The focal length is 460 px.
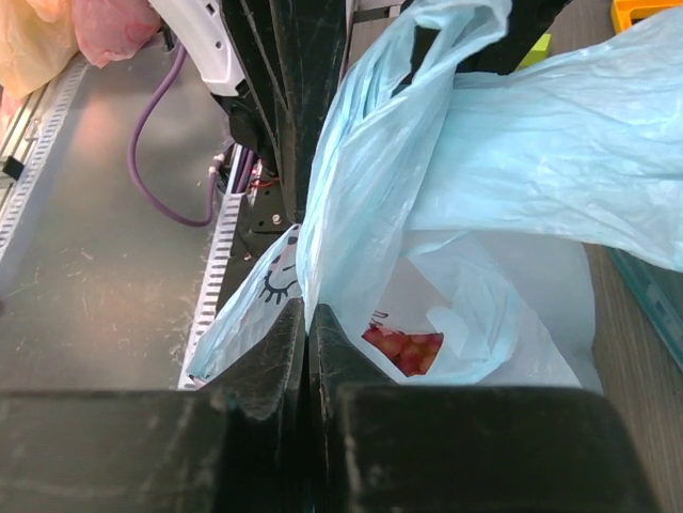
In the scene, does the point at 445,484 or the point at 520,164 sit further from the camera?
the point at 520,164

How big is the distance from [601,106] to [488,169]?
0.029 m

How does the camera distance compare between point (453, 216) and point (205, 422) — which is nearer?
point (205, 422)

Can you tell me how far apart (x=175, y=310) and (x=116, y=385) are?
0.100 m

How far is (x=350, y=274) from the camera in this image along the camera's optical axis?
0.432 feet

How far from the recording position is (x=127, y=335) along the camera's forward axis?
0.505 meters

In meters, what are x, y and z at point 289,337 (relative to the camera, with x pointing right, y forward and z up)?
(-0.012, 0.108, -0.019)

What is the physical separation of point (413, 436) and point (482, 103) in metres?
0.110

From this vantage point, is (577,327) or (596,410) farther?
(577,327)

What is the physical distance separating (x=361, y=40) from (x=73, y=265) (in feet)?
1.582

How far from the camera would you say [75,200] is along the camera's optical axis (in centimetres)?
62.9

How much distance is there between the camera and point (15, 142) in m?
0.730

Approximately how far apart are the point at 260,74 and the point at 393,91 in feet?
0.175

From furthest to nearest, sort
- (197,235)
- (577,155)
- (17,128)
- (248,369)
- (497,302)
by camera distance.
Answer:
(17,128) > (197,235) > (497,302) > (577,155) > (248,369)

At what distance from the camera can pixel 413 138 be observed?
123 millimetres

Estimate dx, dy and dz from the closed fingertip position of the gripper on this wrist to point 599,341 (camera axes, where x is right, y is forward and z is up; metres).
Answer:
(0.220, 0.235, -0.052)

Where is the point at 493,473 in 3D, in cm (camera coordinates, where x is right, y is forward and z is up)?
(1.0, 3.1, -1.5)

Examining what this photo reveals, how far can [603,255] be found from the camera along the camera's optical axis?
0.413 metres

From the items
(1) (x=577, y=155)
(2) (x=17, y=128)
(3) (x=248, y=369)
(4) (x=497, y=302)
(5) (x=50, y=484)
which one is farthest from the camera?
(2) (x=17, y=128)

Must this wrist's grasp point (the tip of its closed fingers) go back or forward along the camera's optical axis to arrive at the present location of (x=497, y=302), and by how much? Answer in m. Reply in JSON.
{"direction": "forward", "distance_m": 0.085}

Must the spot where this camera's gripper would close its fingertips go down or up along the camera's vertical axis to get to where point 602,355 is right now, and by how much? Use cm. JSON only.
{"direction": "down", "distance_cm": 6.2}

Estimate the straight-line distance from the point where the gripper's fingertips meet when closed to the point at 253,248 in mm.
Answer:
369

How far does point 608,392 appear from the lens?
0.367m

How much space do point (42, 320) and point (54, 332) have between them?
0.102ft

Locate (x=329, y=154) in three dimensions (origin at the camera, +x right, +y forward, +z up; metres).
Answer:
(-0.004, 0.125, 0.028)

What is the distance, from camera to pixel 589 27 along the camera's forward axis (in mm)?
523

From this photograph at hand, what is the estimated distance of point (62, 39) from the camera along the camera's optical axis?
736 millimetres
